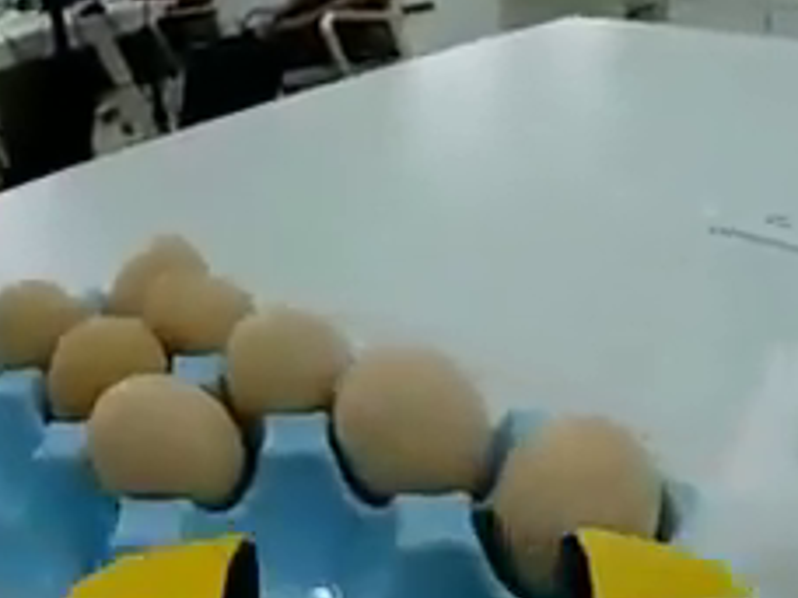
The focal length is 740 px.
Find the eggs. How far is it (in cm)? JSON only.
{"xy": [362, 421], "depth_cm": 18.6}
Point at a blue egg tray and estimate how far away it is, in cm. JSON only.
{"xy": [29, 501], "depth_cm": 17.8}
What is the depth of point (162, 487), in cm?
17.0
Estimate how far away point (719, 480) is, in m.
0.166
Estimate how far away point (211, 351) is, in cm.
23.5
